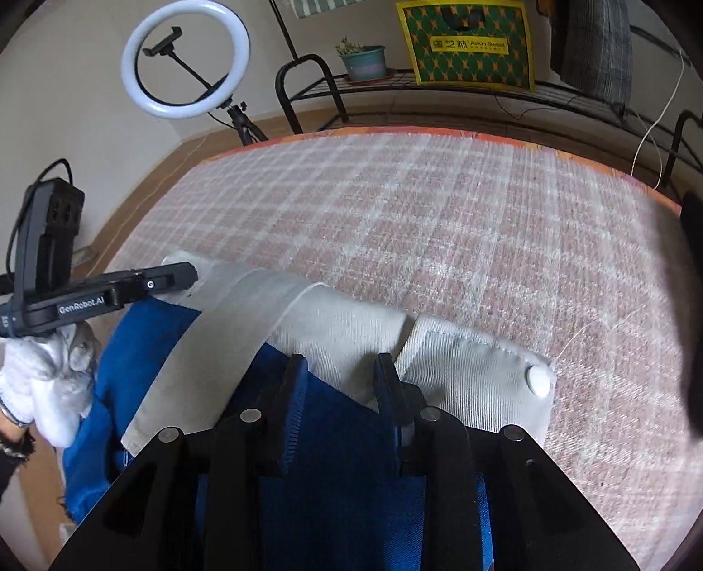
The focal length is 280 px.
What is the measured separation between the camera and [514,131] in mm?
710

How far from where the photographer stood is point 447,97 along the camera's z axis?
2.785ft

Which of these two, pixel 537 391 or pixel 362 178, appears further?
pixel 362 178

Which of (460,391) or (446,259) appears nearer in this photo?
(460,391)

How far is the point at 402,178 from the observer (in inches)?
9.34

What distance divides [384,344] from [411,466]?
7.0 cm

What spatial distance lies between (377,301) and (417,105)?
1.111 m

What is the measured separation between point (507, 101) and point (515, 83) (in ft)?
1.099

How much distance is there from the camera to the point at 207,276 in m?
0.203

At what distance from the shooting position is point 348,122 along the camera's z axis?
1.020 meters

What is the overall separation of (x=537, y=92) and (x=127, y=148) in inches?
111.54

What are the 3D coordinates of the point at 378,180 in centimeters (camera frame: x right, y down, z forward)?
(2.5, -9.7, 24.5)

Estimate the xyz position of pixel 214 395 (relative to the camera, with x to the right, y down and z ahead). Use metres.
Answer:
(-0.074, 0.060, 0.129)

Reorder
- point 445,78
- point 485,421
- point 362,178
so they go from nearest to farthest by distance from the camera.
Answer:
point 485,421, point 362,178, point 445,78

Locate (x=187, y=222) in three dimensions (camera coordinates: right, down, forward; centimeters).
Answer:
(-22.1, -8.6, 32.2)

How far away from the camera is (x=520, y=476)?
1.84 inches

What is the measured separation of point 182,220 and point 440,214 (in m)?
0.341

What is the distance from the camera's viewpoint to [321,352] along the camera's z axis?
0.435ft

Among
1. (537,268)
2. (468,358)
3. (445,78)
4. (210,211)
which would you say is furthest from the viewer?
(445,78)

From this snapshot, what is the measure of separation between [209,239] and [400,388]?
26.6 centimetres

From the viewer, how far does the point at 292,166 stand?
0.311 m

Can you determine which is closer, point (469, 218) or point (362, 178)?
point (469, 218)

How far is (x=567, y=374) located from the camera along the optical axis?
0.365 ft
